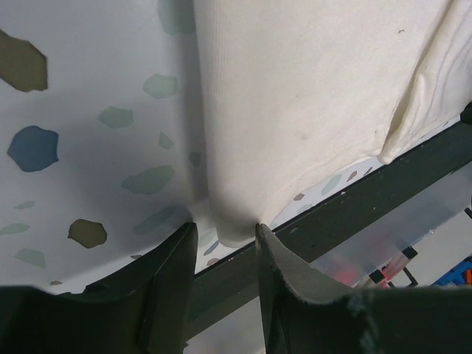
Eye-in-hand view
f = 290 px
The straight-line distance between the gripper tips and the large cream cloth t-shirt at (307,77) is 0.081 m.
